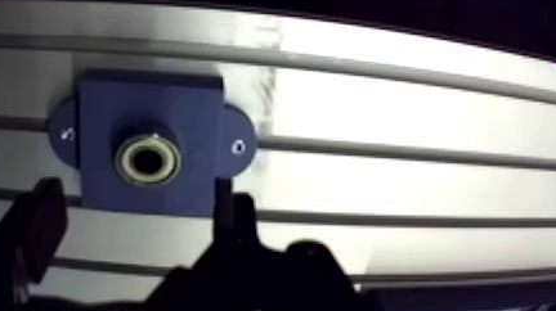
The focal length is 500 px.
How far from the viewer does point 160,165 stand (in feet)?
0.825

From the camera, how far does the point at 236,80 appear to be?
27.0 cm

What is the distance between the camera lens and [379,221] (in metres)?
0.329

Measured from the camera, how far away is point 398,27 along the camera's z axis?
28.0 centimetres

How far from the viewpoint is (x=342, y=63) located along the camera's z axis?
11.01 inches

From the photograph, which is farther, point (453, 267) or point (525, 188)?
point (453, 267)

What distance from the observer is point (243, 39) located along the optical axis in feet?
0.857

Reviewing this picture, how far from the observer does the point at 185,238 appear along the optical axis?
310 millimetres

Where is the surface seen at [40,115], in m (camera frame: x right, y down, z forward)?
(-0.137, -0.023, 0.261)

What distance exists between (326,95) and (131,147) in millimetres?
113

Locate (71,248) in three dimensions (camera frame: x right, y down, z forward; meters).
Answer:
(-0.135, 0.062, 0.301)

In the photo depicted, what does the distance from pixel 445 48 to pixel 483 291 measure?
202mm

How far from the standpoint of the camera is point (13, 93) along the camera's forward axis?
0.253 meters

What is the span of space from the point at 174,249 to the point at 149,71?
120 mm

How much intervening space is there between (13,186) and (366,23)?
0.237 meters

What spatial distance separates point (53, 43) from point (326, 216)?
200 mm

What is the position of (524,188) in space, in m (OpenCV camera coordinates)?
(0.184, 0.025, 0.333)

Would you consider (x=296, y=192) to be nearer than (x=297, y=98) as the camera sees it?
No

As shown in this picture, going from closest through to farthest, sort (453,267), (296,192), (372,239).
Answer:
1. (296,192)
2. (372,239)
3. (453,267)

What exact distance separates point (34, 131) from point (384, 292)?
26.3 cm

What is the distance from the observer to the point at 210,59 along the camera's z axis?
0.265m

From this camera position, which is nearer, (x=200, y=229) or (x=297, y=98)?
(x=297, y=98)

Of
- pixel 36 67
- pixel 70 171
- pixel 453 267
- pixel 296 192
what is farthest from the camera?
pixel 453 267
